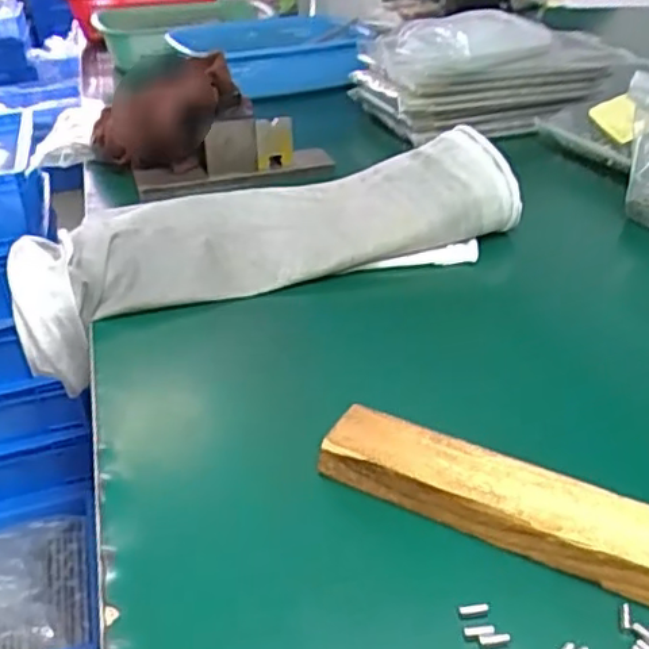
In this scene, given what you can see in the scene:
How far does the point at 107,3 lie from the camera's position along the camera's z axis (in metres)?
1.333

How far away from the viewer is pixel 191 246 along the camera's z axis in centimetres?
60.6

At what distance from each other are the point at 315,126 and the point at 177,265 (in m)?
0.547

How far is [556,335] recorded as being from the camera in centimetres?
67.1

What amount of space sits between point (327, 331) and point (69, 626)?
2.076 feet

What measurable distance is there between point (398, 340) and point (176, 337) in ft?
0.599

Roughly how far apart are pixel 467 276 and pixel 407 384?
10.4cm

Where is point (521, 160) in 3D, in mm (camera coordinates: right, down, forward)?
(227, -190, 889)

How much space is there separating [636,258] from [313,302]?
28.6cm

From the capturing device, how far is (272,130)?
785mm

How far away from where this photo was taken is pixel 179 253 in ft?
1.953

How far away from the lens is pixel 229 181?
777 millimetres

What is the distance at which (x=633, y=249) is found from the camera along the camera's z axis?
66.8cm

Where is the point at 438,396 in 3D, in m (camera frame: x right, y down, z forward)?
(0.097, 0.061, 0.656)

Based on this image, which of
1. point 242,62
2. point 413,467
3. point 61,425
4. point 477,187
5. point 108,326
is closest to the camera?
point 413,467

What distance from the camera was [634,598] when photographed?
34.4 centimetres

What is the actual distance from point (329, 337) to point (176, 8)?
897 mm

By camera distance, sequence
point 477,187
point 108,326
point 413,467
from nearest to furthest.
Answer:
point 413,467 < point 108,326 < point 477,187

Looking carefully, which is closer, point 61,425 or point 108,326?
point 108,326

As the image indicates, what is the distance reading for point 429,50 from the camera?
0.807 metres

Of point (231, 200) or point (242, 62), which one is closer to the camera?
point (231, 200)

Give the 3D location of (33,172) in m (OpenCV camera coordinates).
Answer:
(-0.340, -0.178, 0.908)

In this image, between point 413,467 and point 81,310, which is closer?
point 413,467
